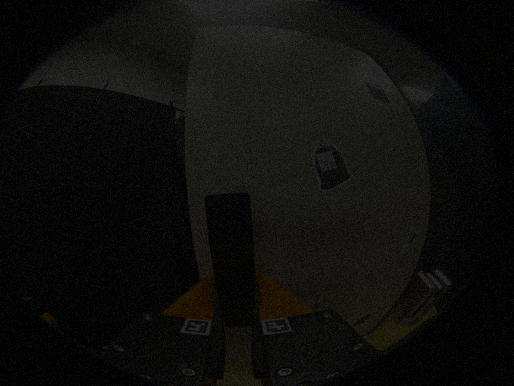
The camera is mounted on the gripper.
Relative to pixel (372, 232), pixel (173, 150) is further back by 792 millimetres.
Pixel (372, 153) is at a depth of 177 millimetres.
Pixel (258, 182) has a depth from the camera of 189 millimetres.
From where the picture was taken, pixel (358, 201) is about 177 millimetres away.
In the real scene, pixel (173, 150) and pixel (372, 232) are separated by 1094 millimetres, point to point.
